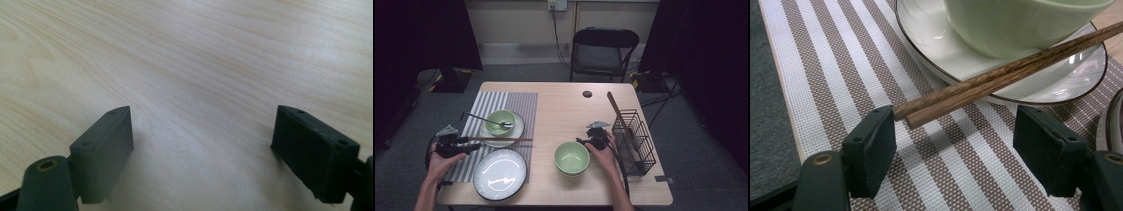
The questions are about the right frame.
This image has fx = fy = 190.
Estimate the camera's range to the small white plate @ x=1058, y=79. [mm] approx. 162 mm
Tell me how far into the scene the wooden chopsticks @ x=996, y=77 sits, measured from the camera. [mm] approx. 108 mm
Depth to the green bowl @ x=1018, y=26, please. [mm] approx. 114 mm
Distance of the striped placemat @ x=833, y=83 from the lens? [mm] approx. 139 mm
